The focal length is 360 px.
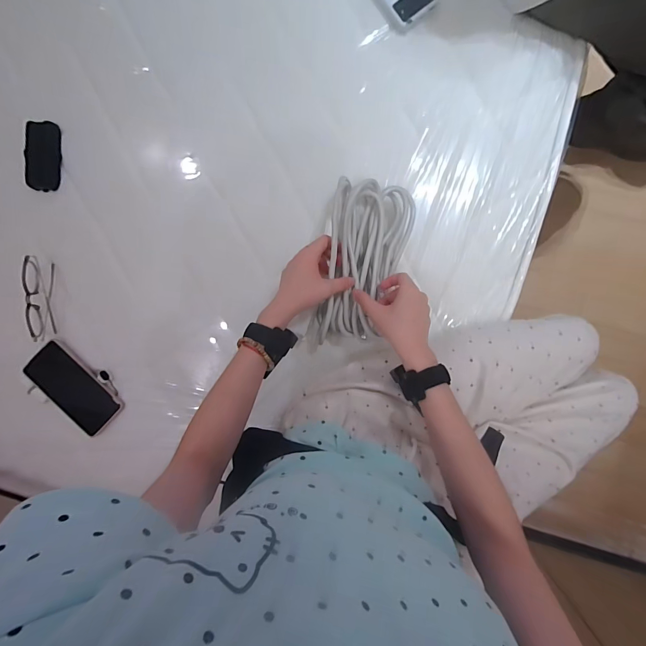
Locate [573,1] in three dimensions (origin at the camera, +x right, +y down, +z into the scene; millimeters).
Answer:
(361, -464, 513)

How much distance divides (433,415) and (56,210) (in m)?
0.693

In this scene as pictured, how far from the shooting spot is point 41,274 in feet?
2.002

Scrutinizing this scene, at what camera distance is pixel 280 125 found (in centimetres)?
56.2

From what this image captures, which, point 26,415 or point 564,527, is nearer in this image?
point 26,415

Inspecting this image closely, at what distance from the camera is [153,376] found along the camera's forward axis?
1.955 feet

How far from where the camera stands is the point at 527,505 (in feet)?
1.579

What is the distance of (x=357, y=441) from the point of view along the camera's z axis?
0.414 m

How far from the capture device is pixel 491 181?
1.777 ft

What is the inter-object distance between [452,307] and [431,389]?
0.203 metres

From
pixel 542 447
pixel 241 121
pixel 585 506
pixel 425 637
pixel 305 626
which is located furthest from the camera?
pixel 585 506

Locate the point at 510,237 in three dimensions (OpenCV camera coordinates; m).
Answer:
(0.286, -0.131, 0.544)

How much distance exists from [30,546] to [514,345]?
1.742 feet

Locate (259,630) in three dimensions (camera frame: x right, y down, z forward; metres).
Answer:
(-0.029, 0.141, 0.163)

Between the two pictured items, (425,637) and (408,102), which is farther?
(408,102)

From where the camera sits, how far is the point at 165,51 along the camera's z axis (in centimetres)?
60.5

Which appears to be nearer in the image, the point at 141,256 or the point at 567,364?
the point at 567,364

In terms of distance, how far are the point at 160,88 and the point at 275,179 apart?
0.885 feet

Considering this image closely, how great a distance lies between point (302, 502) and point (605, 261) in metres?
1.169

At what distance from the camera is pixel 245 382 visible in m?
0.398

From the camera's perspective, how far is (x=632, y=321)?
40.57 inches

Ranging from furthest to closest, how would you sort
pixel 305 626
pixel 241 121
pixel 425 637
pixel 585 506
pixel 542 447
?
pixel 585 506
pixel 241 121
pixel 542 447
pixel 425 637
pixel 305 626

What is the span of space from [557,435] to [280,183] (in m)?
0.562
